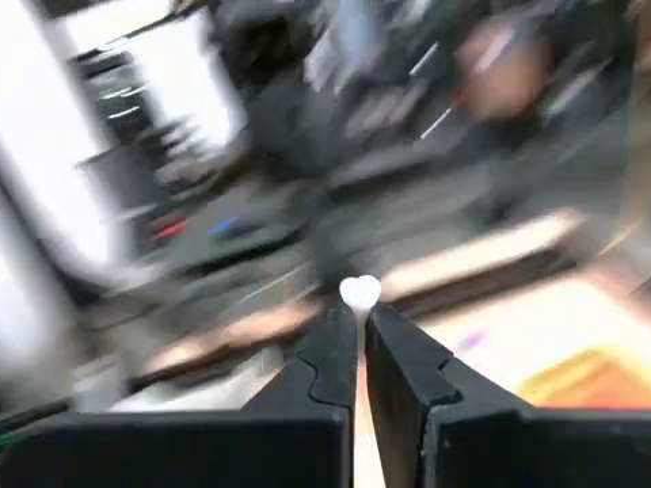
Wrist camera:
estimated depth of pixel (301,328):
71.2cm
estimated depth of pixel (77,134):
311.9cm
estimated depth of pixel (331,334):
8.4cm
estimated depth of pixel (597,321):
53.9cm
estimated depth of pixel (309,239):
60.3cm
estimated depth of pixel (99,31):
304.8cm
